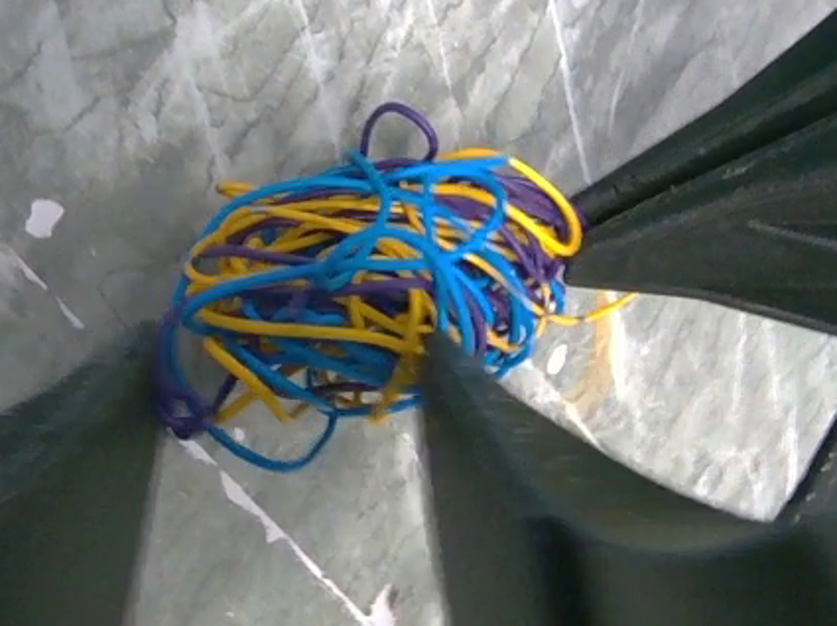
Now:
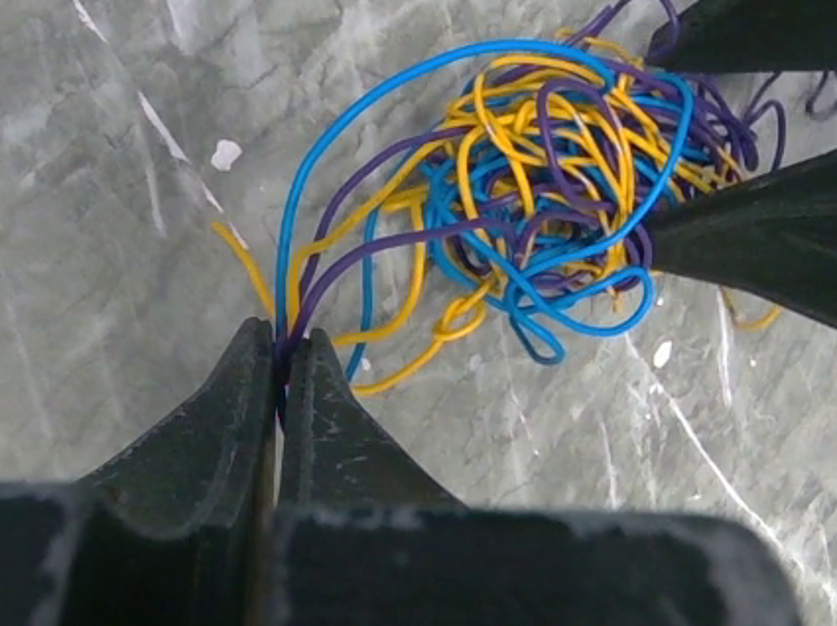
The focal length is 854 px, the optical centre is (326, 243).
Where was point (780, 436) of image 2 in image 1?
[672, 419]
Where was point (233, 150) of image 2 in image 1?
[52, 210]
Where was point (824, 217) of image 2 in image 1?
moved
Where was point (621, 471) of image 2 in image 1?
hidden
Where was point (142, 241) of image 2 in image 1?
out of view
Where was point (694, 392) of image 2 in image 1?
[589, 393]
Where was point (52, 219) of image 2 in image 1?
out of view
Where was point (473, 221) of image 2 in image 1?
moved
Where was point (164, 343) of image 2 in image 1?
out of view
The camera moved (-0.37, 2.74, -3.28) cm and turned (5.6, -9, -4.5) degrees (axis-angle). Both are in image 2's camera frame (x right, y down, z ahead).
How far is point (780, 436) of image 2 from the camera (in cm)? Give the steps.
In image 1: (672, 419)
Lens distortion: small
With the camera's turn undone = (672, 419) rotated by (-5.6, 9, 4.5) degrees = (833, 562)
Shift in y = 562 − 436 = 126 px
Pixels from centre = 562 − 243 = 319 px
Depth = (focal length × move down − pixels from centre × move ahead) ÷ shift = (854 × 2.74 − 319 × (-3.28)) ÷ 126 = (2339.96 − (-1046.32)) ÷ 126 = 3386.28 ÷ 126 = 26.9 cm
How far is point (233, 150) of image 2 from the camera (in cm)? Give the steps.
In image 1: (52, 210)
Lens distortion: small
With the camera's turn undone = (52, 210) rotated by (-5.6, 9, 4.5) degrees = (194, 278)
Shift in y = 278 − 150 = 128 px
Pixels from centre = 278 − 243 = 35 px
Depth = (focal length × move down − pixels from centre × move ahead) ÷ shift = (854 × 2.74 − 35 × (-3.28)) ÷ 128 = (2339.96 − (-114.8)) ÷ 128 = 2454.76 ÷ 128 = 19.2 cm
